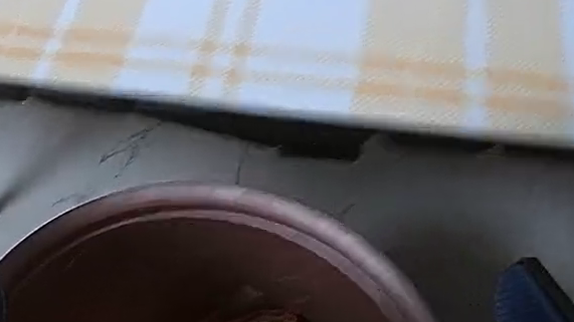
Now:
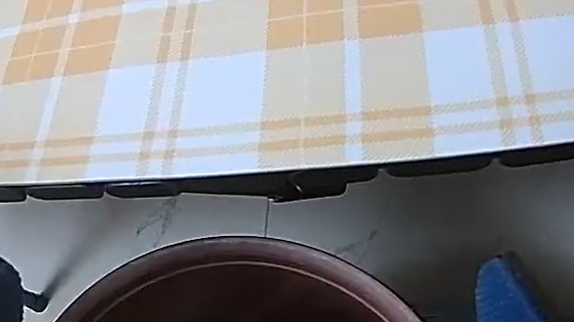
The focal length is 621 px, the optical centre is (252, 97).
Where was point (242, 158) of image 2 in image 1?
[331, 97]
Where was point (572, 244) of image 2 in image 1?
[550, 258]
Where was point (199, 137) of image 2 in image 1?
[276, 60]
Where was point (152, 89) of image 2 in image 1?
out of view
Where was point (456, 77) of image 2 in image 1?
out of view
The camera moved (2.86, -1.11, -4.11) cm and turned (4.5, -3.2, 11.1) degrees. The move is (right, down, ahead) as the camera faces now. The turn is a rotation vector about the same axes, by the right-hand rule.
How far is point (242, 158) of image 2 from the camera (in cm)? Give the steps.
Same point in image 1: (331, 97)
Lens distortion: small
With the camera's turn undone = (331, 97) rotated by (-4.5, 3.2, -11.1) degrees = (370, 127)
Shift in x = 370 - 242 = 128 px
Pixels from centre = 370 - 252 = 118 px
Depth = (focal length * move right - pixels from centre * move ahead) / shift = (621 * 2.86 - 118 * (-4.11)) / 128 = (1776.06 - (-484.98)) / 128 = 2261.04 / 128 = 17.7 cm
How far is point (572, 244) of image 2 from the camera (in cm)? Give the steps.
Same point in image 1: (550, 258)
Lens distortion: too large to triangulate
Estimated depth ~ 57.7 cm
